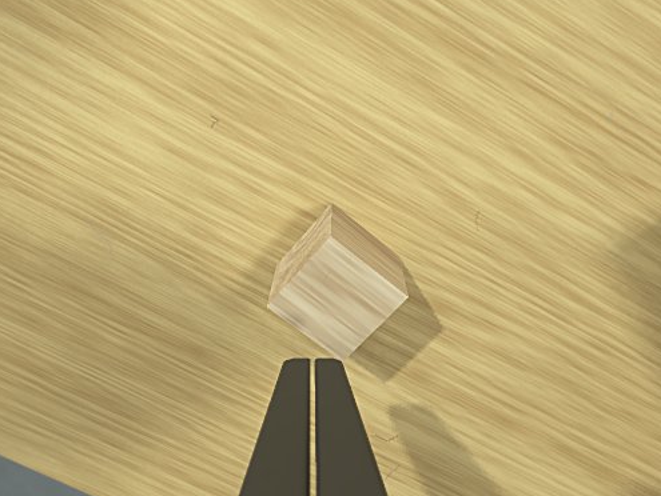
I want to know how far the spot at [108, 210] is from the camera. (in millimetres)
198 millimetres
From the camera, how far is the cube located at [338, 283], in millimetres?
174 millimetres
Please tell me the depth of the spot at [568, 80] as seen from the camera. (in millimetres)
180 millimetres
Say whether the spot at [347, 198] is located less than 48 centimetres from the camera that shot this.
yep
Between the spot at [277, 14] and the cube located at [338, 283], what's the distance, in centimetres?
8.1 centimetres
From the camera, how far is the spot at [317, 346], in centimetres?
21.8 centimetres
